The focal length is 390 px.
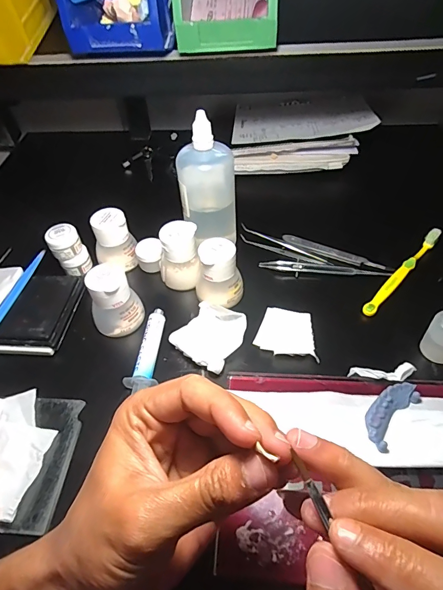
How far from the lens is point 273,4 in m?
0.361

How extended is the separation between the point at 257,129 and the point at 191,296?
12.39 inches

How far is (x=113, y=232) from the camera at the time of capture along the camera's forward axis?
0.426 metres

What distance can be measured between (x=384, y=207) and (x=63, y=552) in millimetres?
570

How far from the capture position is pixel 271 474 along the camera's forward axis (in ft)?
0.506

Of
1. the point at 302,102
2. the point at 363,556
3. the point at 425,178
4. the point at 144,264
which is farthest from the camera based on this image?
the point at 302,102

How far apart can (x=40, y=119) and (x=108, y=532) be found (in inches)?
29.02

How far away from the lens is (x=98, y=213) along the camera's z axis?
42.5cm

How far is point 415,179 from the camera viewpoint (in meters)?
0.566

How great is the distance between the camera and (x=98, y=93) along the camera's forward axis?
2.002ft

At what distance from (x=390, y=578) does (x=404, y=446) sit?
0.628 feet

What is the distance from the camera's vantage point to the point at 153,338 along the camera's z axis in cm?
37.0

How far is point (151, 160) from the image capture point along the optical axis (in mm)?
601

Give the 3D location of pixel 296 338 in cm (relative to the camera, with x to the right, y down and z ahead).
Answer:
(7.2, 4.2, 37.0)

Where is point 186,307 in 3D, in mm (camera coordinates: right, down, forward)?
(-40, 14, 444)

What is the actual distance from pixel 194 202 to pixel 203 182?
0.023m

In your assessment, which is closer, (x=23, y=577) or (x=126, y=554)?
(x=126, y=554)

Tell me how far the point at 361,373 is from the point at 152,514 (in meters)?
0.237

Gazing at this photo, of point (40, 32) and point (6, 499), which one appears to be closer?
point (6, 499)

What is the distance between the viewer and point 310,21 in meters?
0.549

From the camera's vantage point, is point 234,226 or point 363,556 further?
point 234,226

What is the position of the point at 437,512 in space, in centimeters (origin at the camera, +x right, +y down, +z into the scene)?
(7.5, 7.5, 13.3)

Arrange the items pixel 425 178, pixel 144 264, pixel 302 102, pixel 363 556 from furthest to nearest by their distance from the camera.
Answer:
1. pixel 302 102
2. pixel 425 178
3. pixel 144 264
4. pixel 363 556
